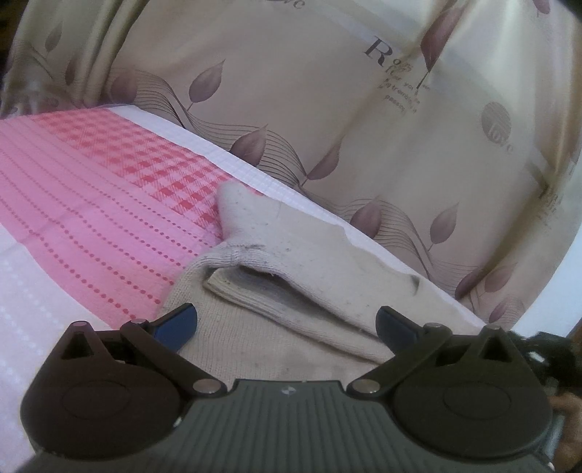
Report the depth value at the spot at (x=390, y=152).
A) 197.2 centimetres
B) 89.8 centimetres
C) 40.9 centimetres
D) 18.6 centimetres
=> C)
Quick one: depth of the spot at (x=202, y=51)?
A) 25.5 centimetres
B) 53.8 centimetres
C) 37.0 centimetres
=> C)
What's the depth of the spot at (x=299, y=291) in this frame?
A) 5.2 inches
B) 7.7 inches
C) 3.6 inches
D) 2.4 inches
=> B)
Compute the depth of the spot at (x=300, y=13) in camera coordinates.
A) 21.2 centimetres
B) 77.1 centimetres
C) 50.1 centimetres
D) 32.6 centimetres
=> D)
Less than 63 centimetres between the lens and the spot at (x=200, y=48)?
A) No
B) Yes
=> B)
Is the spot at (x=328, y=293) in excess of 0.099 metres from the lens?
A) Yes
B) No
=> A)
